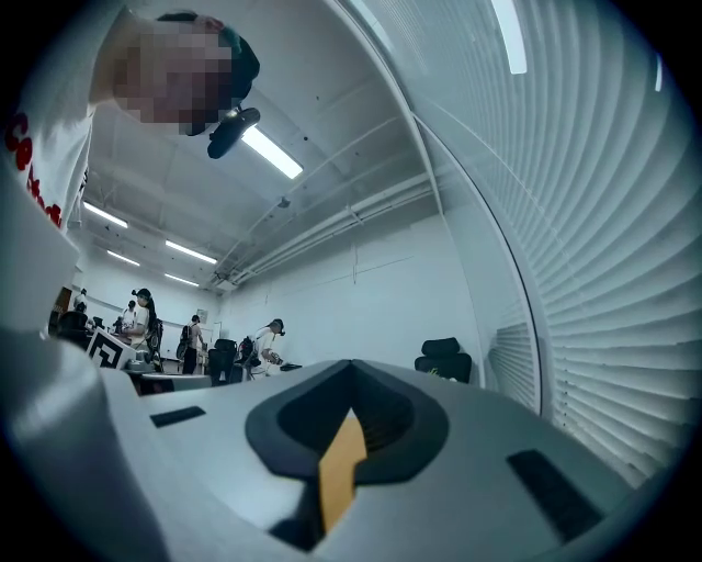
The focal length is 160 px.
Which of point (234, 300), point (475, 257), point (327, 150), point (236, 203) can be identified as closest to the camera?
point (475, 257)

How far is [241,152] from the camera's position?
1.67 m

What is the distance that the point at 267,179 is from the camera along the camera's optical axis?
215.2cm

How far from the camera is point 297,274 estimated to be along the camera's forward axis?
295.9cm

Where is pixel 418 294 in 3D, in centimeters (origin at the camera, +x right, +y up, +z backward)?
(68.4, -16.0, -168.0)

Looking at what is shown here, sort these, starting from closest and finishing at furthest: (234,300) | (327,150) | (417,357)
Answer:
(417,357), (327,150), (234,300)

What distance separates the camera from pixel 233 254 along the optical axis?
145.22 inches

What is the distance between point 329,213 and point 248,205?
150.0cm

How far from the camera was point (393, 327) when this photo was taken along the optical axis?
1720 millimetres

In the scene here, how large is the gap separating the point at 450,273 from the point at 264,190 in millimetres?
2914

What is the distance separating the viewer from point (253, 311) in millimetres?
3479

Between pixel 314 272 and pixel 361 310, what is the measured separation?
3.772 ft

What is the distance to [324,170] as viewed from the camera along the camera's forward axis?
7.088ft

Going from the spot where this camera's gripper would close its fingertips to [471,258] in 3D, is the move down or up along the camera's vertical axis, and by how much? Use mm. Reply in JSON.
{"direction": "up", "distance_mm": 180}

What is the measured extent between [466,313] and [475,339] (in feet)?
0.83

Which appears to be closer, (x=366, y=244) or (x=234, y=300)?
(x=366, y=244)

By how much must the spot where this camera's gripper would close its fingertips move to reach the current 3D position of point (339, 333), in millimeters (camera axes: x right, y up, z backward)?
(-179, -639, -1968)

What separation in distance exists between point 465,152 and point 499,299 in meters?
0.52

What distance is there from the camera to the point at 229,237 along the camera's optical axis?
3176 millimetres

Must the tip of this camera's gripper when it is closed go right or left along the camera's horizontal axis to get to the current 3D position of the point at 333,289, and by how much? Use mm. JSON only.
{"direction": "left", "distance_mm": 279}

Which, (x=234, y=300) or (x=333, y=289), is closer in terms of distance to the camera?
(x=333, y=289)

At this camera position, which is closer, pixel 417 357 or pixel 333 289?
pixel 417 357

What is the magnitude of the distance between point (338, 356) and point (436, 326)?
121.9 centimetres

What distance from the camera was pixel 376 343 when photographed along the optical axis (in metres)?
1.76

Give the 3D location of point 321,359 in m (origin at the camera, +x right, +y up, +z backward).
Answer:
(-0.431, -1.078, -2.086)

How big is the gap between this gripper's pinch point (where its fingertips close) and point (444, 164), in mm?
989

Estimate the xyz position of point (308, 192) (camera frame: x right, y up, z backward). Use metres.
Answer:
(-0.739, 1.428, -2.482)
